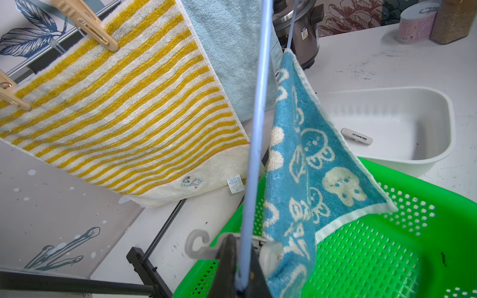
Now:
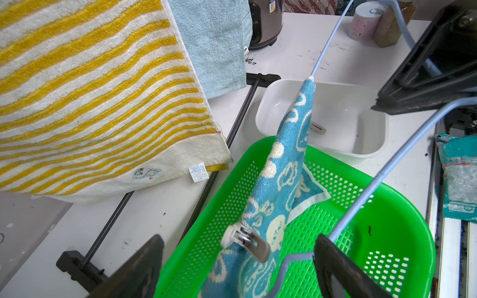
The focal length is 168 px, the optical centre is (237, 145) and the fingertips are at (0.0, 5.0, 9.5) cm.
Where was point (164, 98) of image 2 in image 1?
[203, 114]
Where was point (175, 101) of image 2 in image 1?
[211, 116]
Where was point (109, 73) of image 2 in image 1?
[165, 97]
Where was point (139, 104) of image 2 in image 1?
[185, 119]
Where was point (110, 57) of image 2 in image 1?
[166, 85]
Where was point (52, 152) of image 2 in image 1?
[131, 157]
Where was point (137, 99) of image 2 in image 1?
[184, 115]
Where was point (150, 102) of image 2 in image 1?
[193, 118]
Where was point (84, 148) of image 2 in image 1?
[149, 154]
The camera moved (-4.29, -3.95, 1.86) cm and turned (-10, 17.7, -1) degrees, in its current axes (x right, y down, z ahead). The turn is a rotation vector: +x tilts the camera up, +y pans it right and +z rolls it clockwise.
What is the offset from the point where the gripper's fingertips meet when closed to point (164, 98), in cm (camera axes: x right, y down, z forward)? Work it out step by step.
Same point in image 1: (203, 114)
Lens distortion: small
Without the rotation = (203, 114) rotated by (10, -17.7, 1) degrees = (140, 75)
Shift in x = 140 − 164 = -24 px
Pixels from centre = 140 − 237 = -97 px
Depth = (focal length × move right − pixels from centre × move ahead) ÷ shift = (168 × (-4.29) − (-97) × 1.86) ÷ (-24) = (-720.72 − (-180.42)) ÷ (-24) = -540.3 ÷ (-24) = 22.5 cm
Right of the camera ≈ -9.8 cm
Down from the camera ≈ -6.0 cm
Offset = (right, down, depth) − fingertips = (-9.8, -6.0, 22.5) − (0.0, 5.0, 9.5) = (-9.8, -11.0, 13.0) cm
Would the fingertips close on that exact spot? no
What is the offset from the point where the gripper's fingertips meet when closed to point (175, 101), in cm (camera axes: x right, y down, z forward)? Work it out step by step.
Same point in image 1: (211, 116)
Lens distortion: small
Without the rotation = (211, 116) rotated by (10, -17.7, 1) degrees = (151, 78)
Shift in x = 151 − 175 = -24 px
Pixels from centre = 151 − 237 = -86 px
Depth = (focal length × move right − pixels from centre × move ahead) ÷ shift = (168 × (-4.29) − (-86) × 1.86) ÷ (-24) = (-720.72 − (-159.96)) ÷ (-24) = -560.76 ÷ (-24) = 23.4 cm
Right of the camera ≈ -8.7 cm
Down from the camera ≈ -5.8 cm
Offset = (right, down, depth) − fingertips = (-8.7, -5.8, 23.4) − (0.0, 5.0, 9.5) = (-8.7, -10.8, 13.9) cm
Would the fingertips close on that exact spot? no
